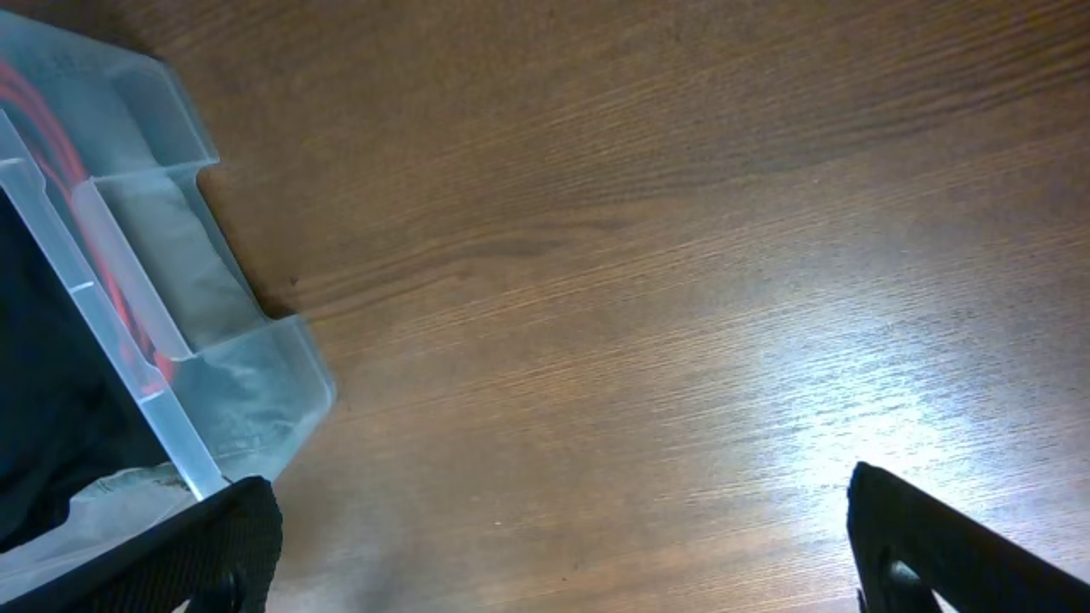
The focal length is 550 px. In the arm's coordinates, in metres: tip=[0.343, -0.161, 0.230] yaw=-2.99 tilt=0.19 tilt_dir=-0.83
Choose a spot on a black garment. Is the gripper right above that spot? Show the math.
Black garment: at (77, 436)
Going straight down, the gripper lands at: (586, 255)
Error right in the picture: about -0.285 m
Error up in the picture: about -0.099 m
Picture right, in the arm's axes = (cos(yaw), sin(yaw)) = (cos(-2.99), sin(-2.99)) = (-0.989, -0.151)
Picture up, in the arm's axes = (-sin(yaw), cos(yaw)) = (0.151, -0.989)
Move = error right * picture right + error up * picture up = -0.285 * (-0.989, -0.151) + (-0.099) * (0.151, -0.989) = (0.267, 0.141) m
New position = tip + move = (0.343, -0.161) + (0.267, 0.141) = (0.610, -0.020) m
Length of the move = sqrt(0.267^2 + 0.141^2) = 0.302 m
Lined up (within 0.02 m)? 0.302 >= 0.02, so no
